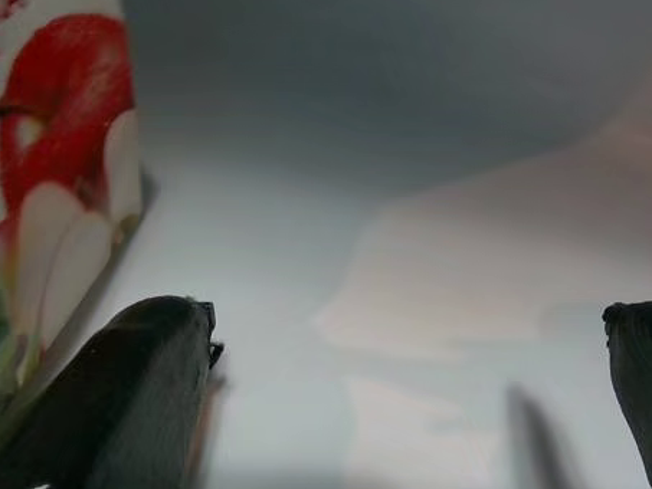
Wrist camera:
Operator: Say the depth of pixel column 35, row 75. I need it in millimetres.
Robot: 100
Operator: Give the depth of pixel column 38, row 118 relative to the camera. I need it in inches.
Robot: 4.0
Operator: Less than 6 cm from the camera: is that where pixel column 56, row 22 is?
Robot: no
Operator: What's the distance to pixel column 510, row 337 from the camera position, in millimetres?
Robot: 154
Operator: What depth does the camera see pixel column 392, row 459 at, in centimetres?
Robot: 12.0
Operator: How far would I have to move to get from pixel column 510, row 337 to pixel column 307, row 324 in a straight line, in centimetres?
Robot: 5.7
